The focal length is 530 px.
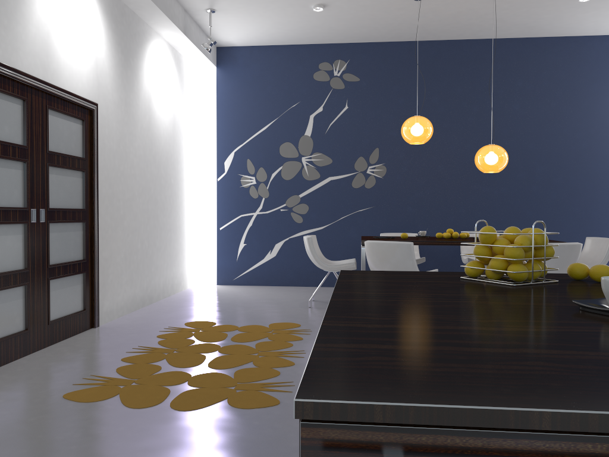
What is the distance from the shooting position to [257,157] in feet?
25.3

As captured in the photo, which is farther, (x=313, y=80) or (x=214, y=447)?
(x=313, y=80)

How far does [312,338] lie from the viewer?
4.45 metres

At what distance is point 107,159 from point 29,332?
6.06 feet

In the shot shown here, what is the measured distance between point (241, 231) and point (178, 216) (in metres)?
1.06

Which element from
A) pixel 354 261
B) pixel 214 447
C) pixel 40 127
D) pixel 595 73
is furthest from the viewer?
pixel 595 73

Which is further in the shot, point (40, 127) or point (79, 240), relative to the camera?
point (79, 240)

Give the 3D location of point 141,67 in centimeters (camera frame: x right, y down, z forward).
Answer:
(-180, -177, 581)

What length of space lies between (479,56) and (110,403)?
6.57 meters

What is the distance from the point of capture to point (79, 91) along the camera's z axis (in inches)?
179

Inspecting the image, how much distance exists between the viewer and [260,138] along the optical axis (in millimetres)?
7694

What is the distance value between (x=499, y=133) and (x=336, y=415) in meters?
7.47

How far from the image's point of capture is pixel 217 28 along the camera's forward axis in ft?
22.9

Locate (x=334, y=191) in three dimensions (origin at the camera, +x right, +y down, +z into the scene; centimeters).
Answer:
(43, -53, 760)

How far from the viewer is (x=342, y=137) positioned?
757 cm

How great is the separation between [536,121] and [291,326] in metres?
4.73

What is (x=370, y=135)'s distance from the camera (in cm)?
753

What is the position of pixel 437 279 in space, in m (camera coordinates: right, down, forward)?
(0.39, 0.15, 1.54)

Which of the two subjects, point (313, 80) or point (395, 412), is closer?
point (395, 412)

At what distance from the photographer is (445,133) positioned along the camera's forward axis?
7.41 meters

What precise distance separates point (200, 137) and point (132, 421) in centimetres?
585

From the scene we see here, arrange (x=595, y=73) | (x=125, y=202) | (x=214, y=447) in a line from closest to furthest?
(x=214, y=447), (x=125, y=202), (x=595, y=73)

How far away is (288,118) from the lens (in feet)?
25.1
